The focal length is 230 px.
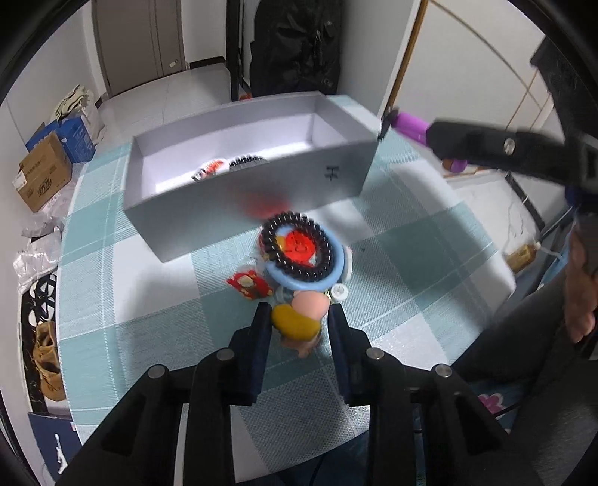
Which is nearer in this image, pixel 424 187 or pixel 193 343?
pixel 193 343

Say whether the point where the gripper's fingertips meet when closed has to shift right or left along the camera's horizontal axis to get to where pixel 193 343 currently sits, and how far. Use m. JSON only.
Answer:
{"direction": "left", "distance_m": 0.067}

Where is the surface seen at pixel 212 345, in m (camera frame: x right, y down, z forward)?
(-0.054, 0.057, 0.129)

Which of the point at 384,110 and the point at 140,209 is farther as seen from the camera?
the point at 384,110

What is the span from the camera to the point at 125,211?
4.00 inches

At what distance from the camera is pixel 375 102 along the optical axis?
14.66 inches

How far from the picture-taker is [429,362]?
132mm

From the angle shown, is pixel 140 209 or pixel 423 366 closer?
pixel 140 209

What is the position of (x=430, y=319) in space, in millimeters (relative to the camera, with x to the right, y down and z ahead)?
(99, 49, 148)

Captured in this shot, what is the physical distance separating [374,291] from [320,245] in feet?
0.168

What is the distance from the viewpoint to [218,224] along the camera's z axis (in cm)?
15.1

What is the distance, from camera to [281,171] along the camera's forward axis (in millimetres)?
138

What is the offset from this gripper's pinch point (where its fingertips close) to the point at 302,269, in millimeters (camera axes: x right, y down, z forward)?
(3, -26, 5)

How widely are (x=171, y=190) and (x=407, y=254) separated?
177 millimetres

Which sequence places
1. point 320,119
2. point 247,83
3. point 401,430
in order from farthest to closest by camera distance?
1. point 247,83
2. point 320,119
3. point 401,430

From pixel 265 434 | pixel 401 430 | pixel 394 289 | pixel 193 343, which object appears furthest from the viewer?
pixel 394 289

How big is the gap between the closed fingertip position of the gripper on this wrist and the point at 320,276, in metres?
0.027

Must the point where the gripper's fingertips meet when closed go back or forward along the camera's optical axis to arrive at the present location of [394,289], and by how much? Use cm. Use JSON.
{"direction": "forward", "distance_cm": 2.9}

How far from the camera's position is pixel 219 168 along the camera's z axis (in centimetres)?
19.0

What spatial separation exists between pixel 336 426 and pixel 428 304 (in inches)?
4.34

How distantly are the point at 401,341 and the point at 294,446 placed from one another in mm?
98

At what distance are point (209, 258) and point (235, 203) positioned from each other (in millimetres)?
46

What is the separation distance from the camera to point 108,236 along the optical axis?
15.8cm

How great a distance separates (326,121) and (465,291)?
20.6 cm

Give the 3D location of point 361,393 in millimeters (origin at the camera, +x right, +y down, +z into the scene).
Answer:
(21, 46, 64)

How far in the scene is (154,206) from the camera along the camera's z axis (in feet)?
0.364

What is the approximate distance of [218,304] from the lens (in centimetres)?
14.3
